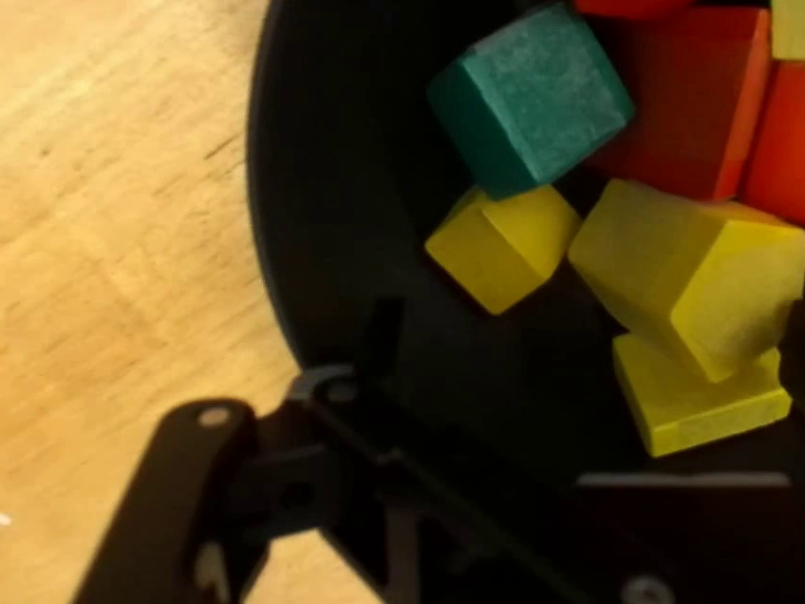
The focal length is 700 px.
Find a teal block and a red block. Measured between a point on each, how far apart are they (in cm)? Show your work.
Teal block: at (528, 99), depth ≈ 14.6 cm
Red block: at (692, 59), depth ≈ 15.1 cm
Gap across the image ≈ 3.7 cm
Depth gap = 15.1 − 14.6 = 0.5 cm
Distance = √(gap across the image² + depth gap²) = √(3.7² + 0.5²) = 3.7 cm
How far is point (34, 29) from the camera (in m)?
0.180
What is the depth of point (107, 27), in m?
0.180
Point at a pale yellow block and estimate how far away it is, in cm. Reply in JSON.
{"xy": [688, 410], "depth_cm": 16.8}
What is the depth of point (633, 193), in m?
0.168
